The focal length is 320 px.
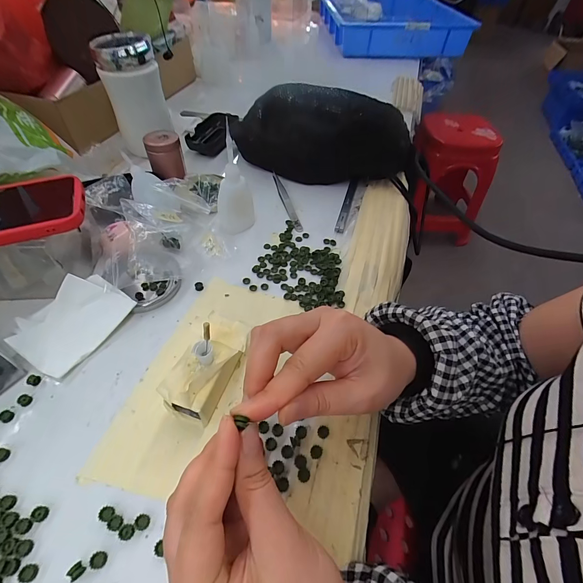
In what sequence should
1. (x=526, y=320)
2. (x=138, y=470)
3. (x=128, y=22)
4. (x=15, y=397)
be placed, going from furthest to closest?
(x=128, y=22)
(x=526, y=320)
(x=15, y=397)
(x=138, y=470)

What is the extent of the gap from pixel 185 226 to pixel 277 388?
262 mm

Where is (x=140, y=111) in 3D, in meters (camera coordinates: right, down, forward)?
(-0.214, -0.255, 0.451)

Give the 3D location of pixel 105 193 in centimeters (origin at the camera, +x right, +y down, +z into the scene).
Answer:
(-22.3, -11.7, 38.0)

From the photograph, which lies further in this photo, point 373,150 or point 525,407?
point 373,150

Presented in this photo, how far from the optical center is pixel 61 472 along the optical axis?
0.748 feet

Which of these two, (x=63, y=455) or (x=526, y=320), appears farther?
(x=526, y=320)

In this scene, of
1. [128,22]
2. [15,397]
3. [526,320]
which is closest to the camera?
[15,397]

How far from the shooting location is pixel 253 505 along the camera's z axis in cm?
15.3

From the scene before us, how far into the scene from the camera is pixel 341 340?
18.9 centimetres

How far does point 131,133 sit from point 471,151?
1.343m

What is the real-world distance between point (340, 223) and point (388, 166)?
0.555 ft

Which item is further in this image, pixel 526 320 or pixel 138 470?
pixel 526 320

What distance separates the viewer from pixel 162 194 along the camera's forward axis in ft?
1.230

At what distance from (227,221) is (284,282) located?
0.361 ft

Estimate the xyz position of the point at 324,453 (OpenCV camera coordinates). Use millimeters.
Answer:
(25, 123, 241)

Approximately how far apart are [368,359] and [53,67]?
0.580 meters

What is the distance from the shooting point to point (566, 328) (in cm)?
29.0

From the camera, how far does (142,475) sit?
0.744 feet

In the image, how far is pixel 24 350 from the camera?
0.899 feet

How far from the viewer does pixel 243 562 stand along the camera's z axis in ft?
0.476

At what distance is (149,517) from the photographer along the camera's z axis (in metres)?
0.212

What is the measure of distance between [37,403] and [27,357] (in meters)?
0.042
